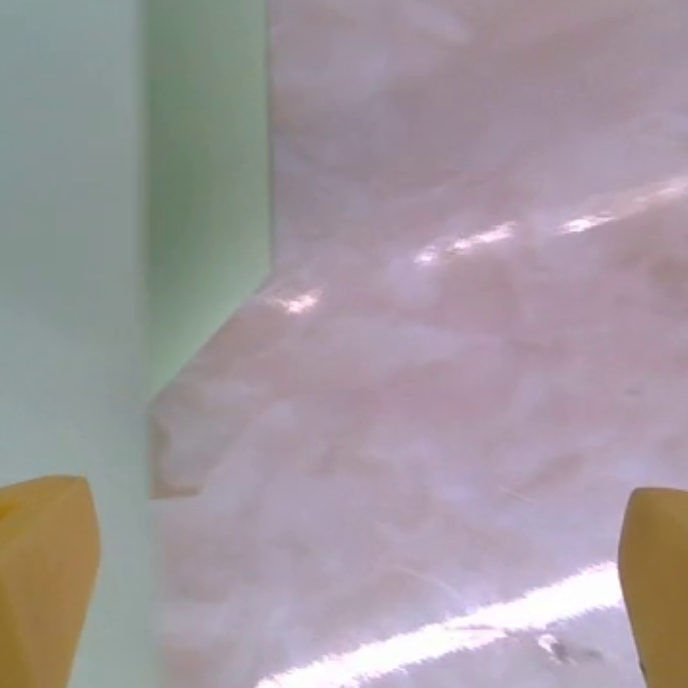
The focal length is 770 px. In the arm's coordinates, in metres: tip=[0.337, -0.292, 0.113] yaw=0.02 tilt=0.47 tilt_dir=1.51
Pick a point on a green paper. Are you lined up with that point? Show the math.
Green paper: at (208, 175)
Where the gripper would land: (344, 379)
Error right in the picture ≈ -0.035 m
Error up in the picture ≈ 0.052 m
Picture right, in the arm's axes = (cos(yaw), sin(yaw)) = (cos(0.02), sin(0.02)) = (1.000, 0.020)
Picture up, in the arm's axes = (-sin(yaw), cos(yaw)) = (-0.020, 1.000)
Move = error right × picture right + error up × picture up = -0.035 × (1.000, 0.020) + 0.052 × (-0.020, 1.000) = (-0.036, 0.051) m
Target = tip + move = (0.337, -0.292) + (-0.036, 0.051) = (0.301, -0.241) m
Length of the move = √((-0.036)² + 0.051²) = 0.062 m
Lined up (within 0.02 m)? 0.062 ≥ 0.02, so no
